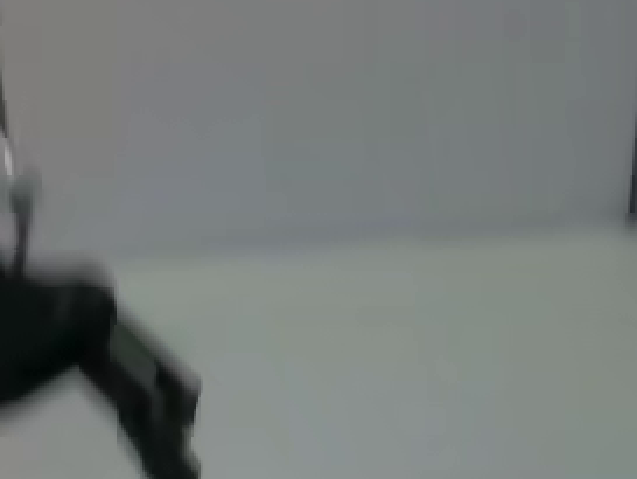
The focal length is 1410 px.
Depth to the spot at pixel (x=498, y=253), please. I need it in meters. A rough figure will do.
0.88 meters

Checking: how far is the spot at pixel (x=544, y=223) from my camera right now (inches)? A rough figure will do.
37 inches

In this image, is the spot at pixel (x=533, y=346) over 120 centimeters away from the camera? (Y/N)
N

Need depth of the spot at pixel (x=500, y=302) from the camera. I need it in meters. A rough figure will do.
0.81 meters

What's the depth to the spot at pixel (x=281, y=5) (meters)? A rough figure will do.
0.84 meters

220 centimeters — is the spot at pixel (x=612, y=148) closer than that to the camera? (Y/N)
Y

